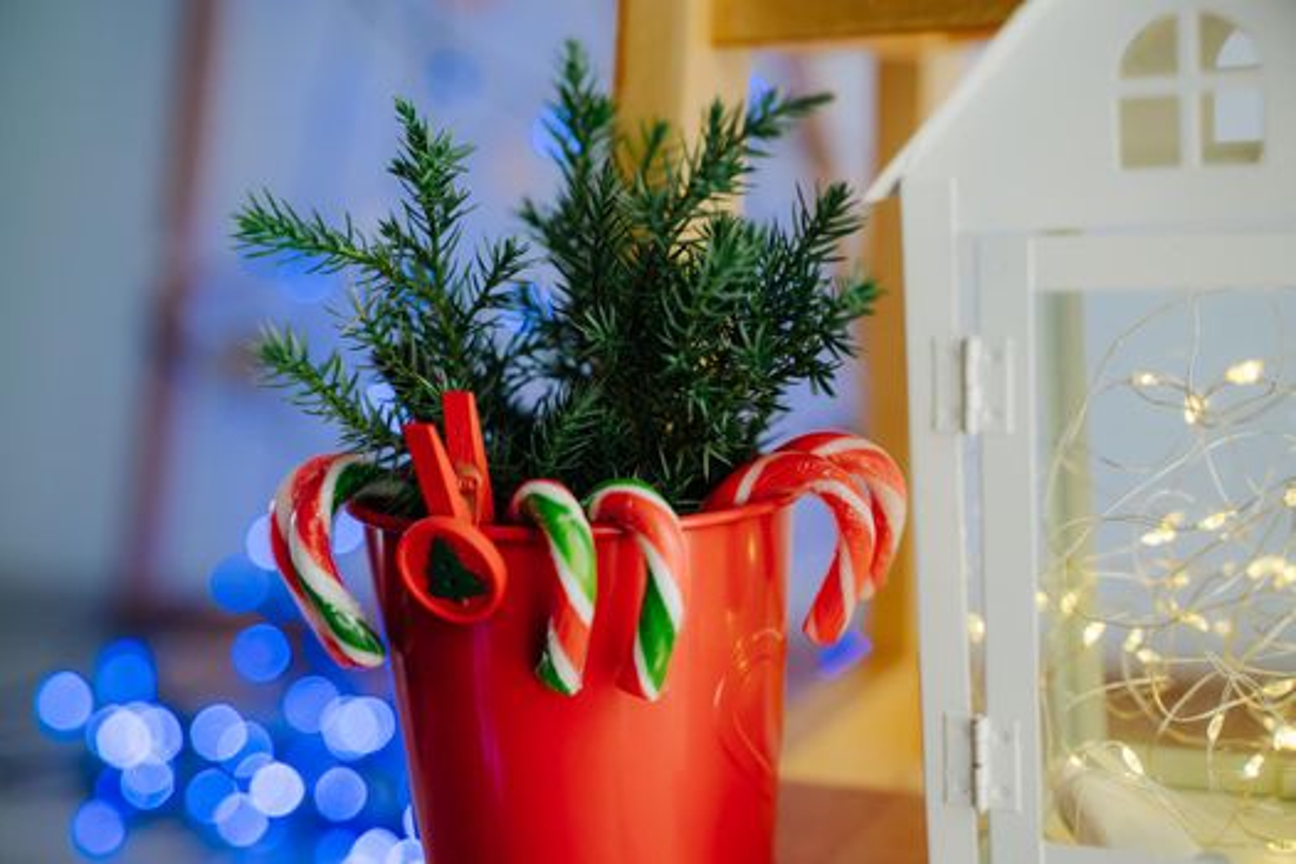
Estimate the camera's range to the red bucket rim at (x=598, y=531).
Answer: 21.5 inches
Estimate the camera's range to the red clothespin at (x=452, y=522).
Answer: 21.2 inches
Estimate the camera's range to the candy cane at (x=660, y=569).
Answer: 21.2 inches
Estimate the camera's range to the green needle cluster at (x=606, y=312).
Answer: 22.9 inches
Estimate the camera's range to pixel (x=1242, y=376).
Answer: 21.3 inches
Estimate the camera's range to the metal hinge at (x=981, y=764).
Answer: 21.9 inches
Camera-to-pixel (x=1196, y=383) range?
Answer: 21.4 inches
